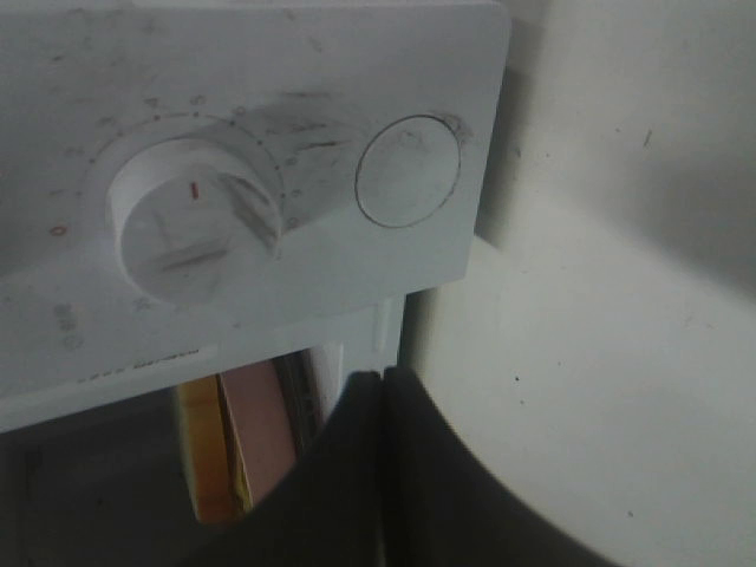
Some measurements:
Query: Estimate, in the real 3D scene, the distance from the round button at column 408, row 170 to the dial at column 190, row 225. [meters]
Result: 0.067 meters
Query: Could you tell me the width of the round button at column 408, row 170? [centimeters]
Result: 3.3 centimeters
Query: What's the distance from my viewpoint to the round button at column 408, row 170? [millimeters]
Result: 170 millimeters
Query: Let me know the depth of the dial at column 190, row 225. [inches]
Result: 5.1 inches
